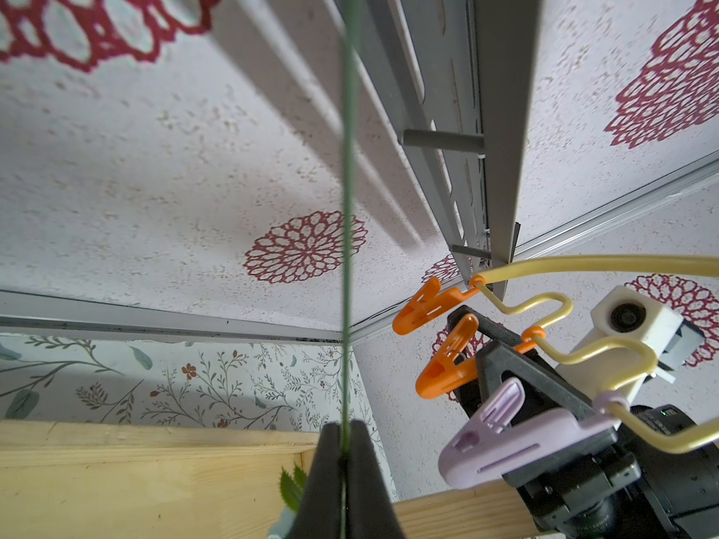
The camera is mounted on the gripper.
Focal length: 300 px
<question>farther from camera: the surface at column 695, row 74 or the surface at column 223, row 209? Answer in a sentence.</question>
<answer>Of the surface at column 695, row 74 and the surface at column 223, row 209, the more distant from the viewpoint is the surface at column 695, row 74.</answer>
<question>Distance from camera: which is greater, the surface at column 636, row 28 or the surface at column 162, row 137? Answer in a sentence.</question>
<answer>Of the surface at column 636, row 28 and the surface at column 162, row 137, the more remote from the camera is the surface at column 636, row 28.</answer>
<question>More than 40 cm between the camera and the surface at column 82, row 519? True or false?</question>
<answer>false</answer>
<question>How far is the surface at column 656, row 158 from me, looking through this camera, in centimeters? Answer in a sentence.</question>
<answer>Seen from the camera, the surface at column 656, row 158 lies at a depth of 52.1 cm.</answer>
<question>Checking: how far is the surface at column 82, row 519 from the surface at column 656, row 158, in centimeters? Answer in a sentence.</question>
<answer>The actual distance between the surface at column 82, row 519 and the surface at column 656, row 158 is close to 84.3 cm.</answer>
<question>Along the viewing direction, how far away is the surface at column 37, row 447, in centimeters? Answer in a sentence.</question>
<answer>From the lens, the surface at column 37, row 447 is about 18.7 cm away.</answer>
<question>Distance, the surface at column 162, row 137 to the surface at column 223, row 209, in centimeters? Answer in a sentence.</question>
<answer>A string stretched from the surface at column 162, row 137 to the surface at column 223, row 209 would measure 8.5 cm.</answer>
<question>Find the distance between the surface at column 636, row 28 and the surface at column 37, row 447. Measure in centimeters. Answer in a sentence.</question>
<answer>The direct distance between the surface at column 636, row 28 and the surface at column 37, row 447 works out to 53.7 cm.</answer>
